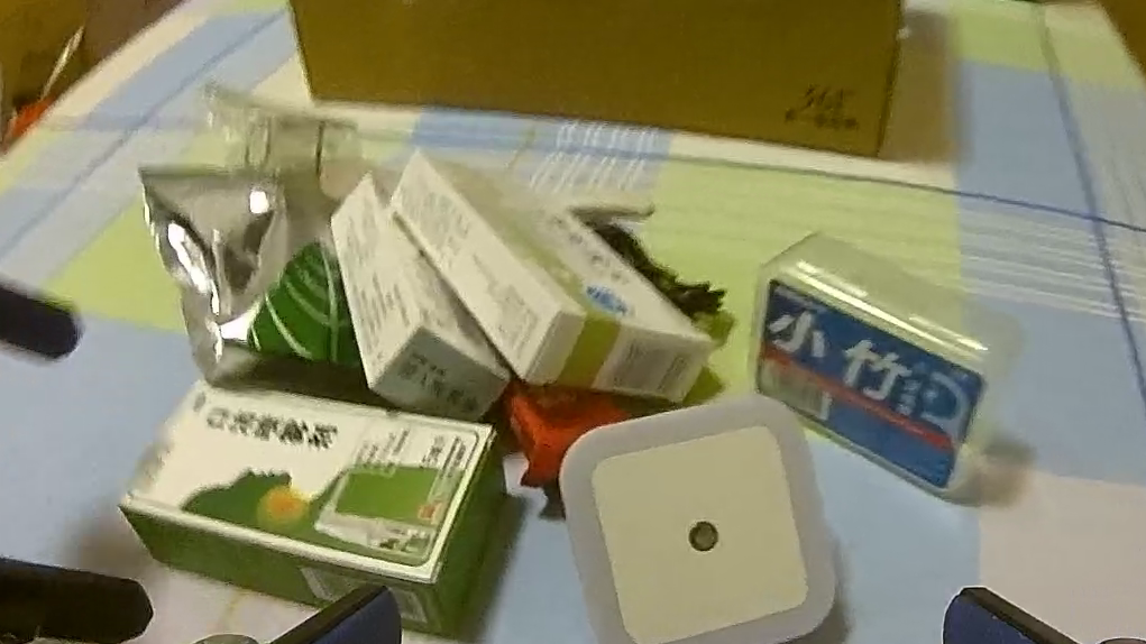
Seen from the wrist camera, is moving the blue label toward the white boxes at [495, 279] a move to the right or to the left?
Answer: left
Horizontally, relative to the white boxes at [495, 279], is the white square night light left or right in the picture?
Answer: right
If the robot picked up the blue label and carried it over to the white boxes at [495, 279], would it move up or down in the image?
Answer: up
